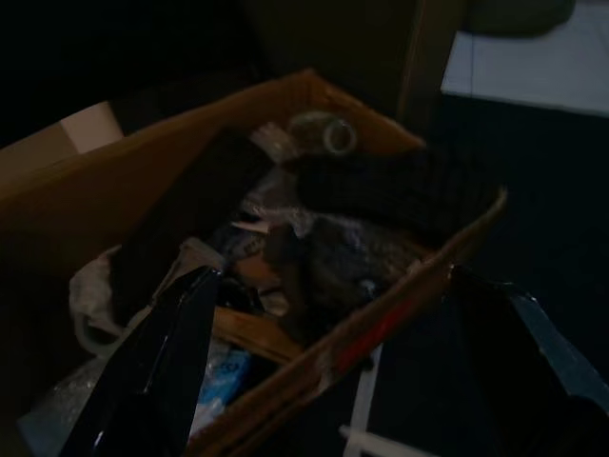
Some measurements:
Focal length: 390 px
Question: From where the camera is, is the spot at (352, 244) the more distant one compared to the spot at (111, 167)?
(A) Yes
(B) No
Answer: B

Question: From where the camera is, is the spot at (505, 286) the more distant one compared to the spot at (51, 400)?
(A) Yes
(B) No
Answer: B

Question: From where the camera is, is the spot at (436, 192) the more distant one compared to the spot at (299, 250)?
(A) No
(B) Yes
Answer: B

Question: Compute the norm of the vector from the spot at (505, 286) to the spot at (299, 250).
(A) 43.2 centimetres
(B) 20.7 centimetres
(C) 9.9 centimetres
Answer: B

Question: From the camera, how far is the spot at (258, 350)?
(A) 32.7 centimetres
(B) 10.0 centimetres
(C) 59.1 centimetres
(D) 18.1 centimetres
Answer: A

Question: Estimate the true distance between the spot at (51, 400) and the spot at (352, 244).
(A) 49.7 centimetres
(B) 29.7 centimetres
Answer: B

